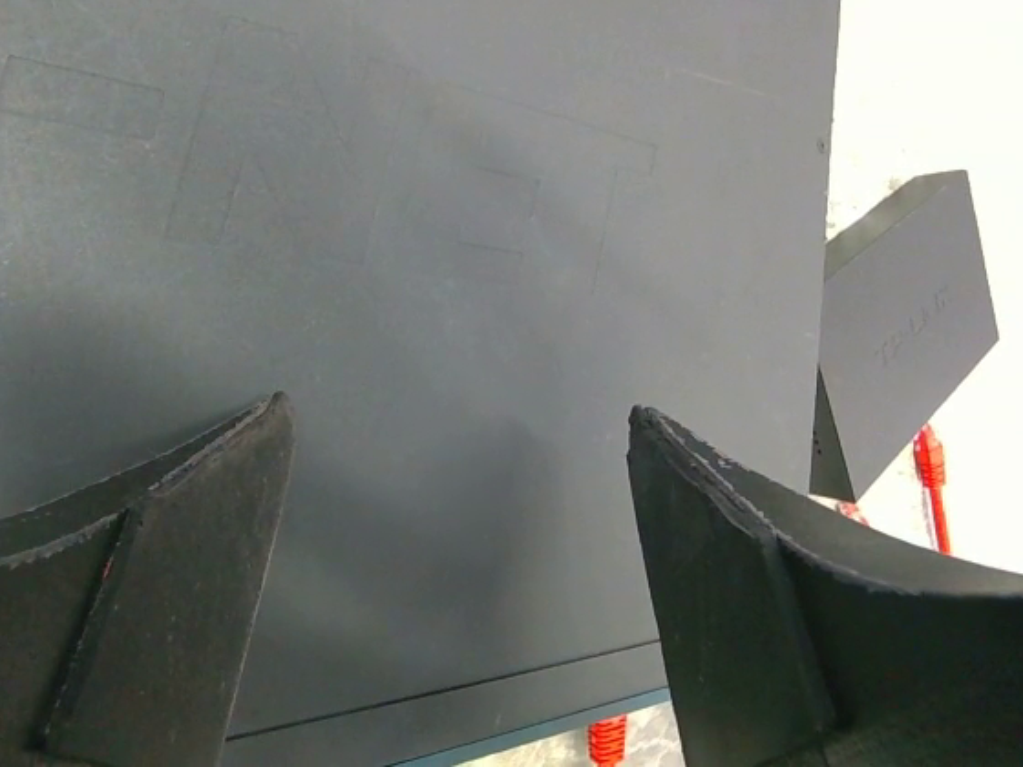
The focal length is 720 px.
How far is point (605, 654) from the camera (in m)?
0.207
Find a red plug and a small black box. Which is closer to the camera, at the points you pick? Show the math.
Red plug: at (930, 470), depth ≈ 38.7 cm
Small black box: at (910, 324), depth ≈ 33.4 cm
Depths: 33.4 < 38.7
Answer: small black box
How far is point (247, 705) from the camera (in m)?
0.151
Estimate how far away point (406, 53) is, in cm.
16.7
